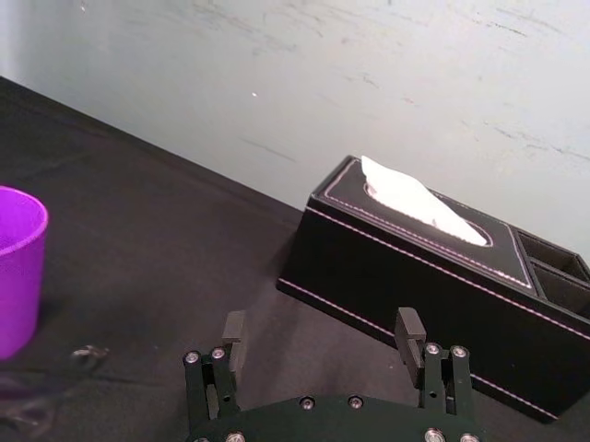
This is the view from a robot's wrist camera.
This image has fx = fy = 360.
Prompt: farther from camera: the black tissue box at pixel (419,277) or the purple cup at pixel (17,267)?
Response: black tissue box

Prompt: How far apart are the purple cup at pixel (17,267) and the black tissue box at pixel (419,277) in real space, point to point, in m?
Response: 0.239

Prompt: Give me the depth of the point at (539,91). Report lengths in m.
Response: 0.519

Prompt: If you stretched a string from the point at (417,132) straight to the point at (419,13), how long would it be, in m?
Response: 0.174

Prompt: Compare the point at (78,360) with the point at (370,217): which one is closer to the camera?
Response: point at (78,360)

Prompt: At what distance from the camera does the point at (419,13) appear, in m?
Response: 0.532

